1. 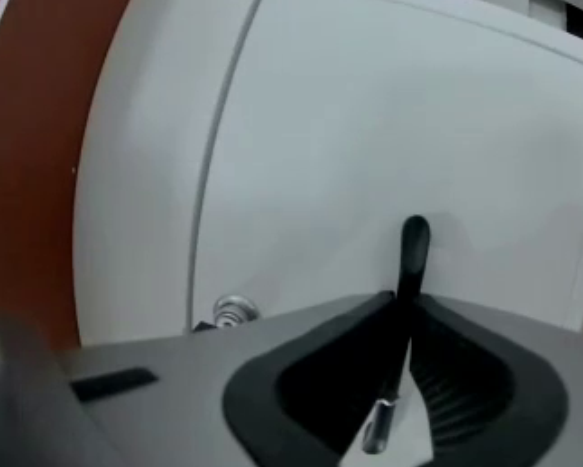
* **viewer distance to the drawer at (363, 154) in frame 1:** 10.0 centimetres
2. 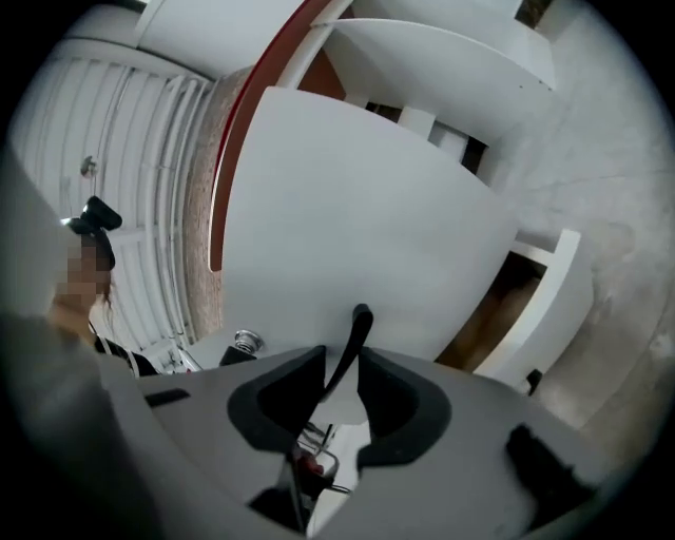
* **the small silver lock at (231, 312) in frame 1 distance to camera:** 14.4 centimetres
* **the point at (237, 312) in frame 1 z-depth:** 14.3 centimetres
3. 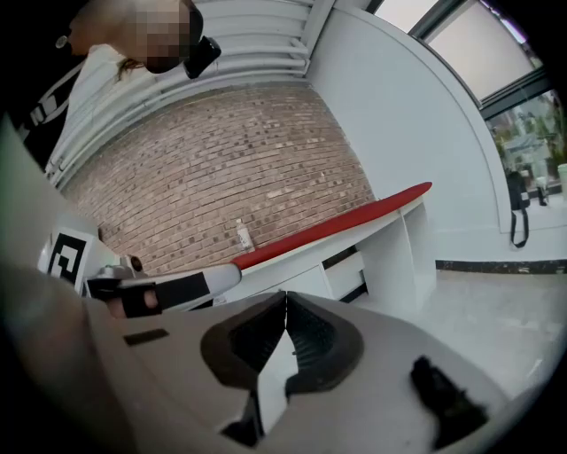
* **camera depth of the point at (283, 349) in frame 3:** 37.9 centimetres
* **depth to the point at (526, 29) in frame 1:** 6.6 centimetres
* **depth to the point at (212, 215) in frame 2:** 34.8 centimetres
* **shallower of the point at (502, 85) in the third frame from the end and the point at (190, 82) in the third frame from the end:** the point at (502, 85) in the third frame from the end
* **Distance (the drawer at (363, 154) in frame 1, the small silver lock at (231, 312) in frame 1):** 9.9 centimetres
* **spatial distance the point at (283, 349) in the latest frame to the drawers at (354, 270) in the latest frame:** 75.8 centimetres
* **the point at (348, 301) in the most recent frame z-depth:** 100.3 centimetres
